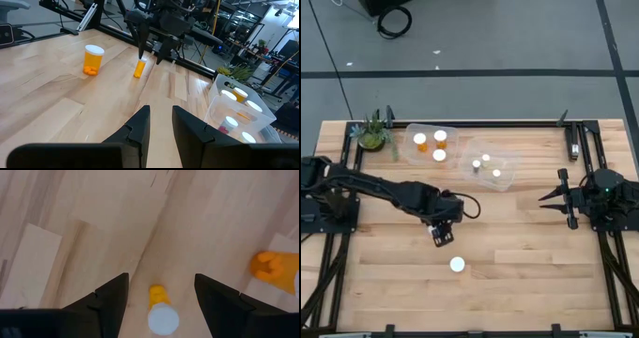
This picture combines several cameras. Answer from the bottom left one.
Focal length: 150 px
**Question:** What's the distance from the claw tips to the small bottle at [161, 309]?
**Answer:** Estimated at 29 mm.

